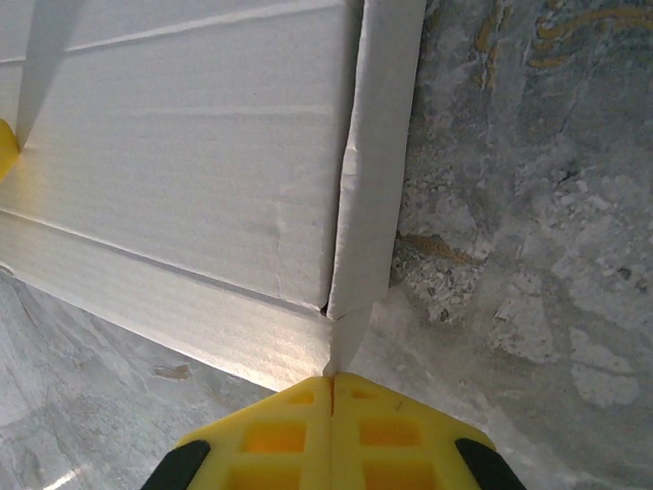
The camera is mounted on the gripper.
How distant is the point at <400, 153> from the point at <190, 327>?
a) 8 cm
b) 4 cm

a)

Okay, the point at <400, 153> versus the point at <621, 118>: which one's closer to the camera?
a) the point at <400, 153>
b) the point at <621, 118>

b)

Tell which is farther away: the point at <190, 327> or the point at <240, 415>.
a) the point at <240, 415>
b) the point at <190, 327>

b)

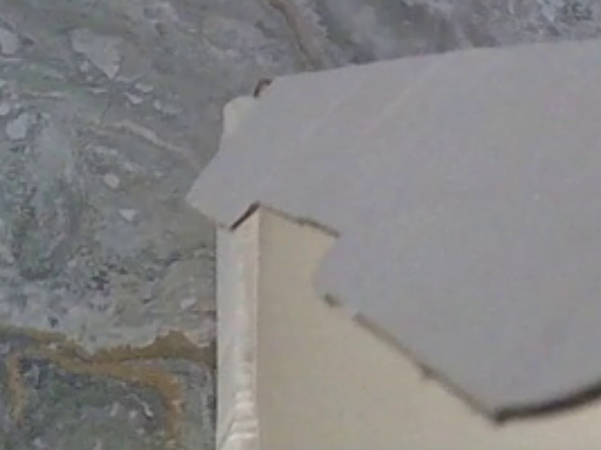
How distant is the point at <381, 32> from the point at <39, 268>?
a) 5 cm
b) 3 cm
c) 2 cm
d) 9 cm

d)

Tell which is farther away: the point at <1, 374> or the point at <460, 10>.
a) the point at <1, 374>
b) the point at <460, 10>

b)

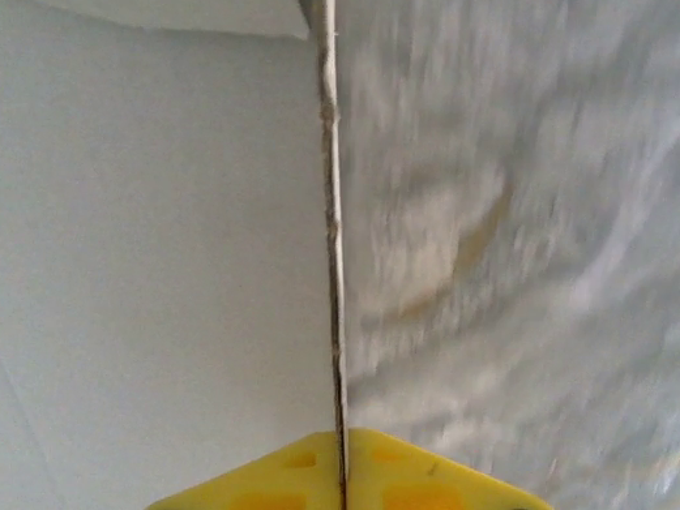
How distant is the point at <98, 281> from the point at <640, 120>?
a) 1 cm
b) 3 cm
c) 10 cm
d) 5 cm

c)

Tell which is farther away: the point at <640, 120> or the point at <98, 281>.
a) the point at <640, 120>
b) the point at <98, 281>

b)

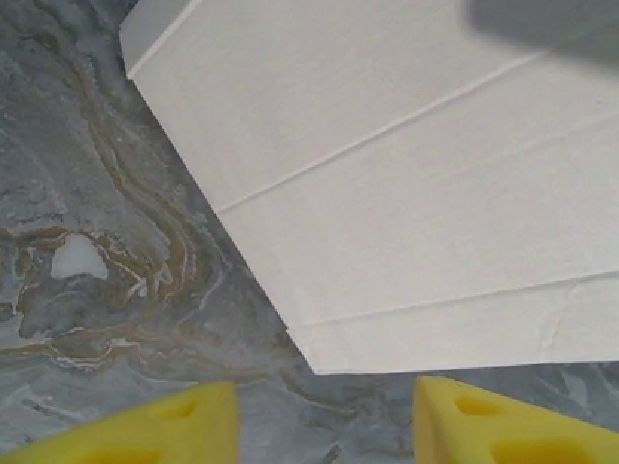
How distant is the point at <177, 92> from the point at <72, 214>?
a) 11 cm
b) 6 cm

b)

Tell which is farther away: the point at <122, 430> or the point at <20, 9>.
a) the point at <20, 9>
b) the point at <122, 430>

a)

